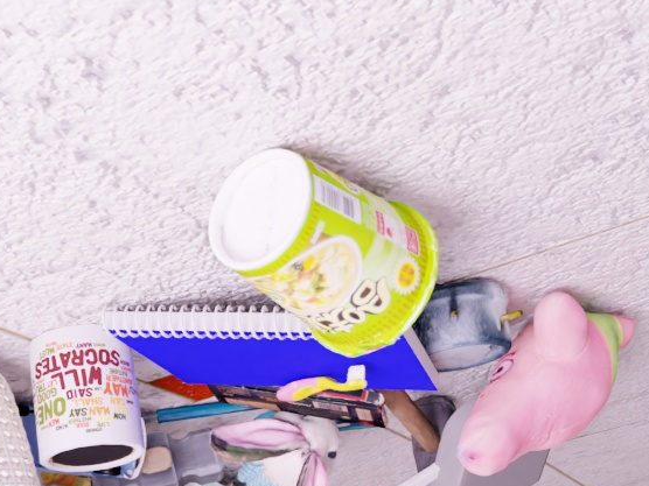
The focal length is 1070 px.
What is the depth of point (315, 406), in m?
0.898
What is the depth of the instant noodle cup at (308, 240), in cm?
60.6
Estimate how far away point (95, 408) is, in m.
0.765
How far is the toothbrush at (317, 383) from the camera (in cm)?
80.5
